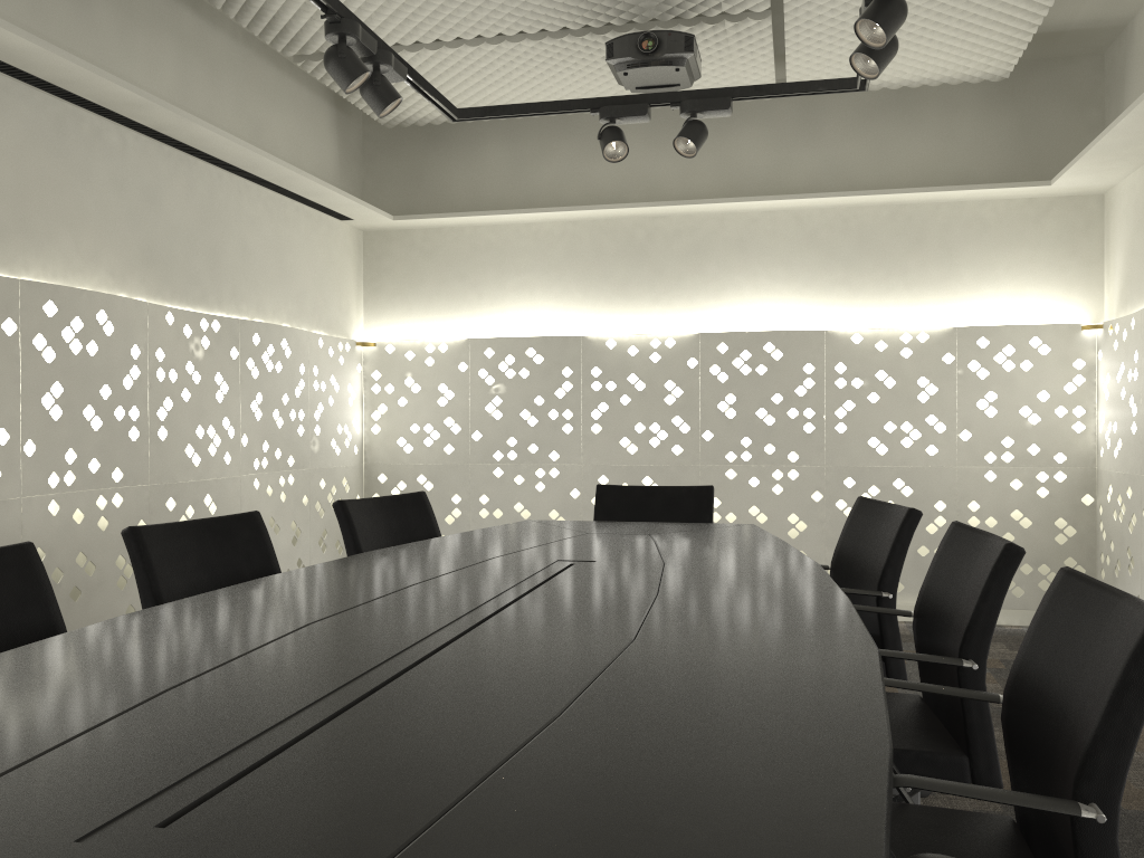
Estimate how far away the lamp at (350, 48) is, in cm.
272.4
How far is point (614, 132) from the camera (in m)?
3.37
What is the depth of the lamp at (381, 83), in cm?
294.2
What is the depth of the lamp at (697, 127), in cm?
337.7
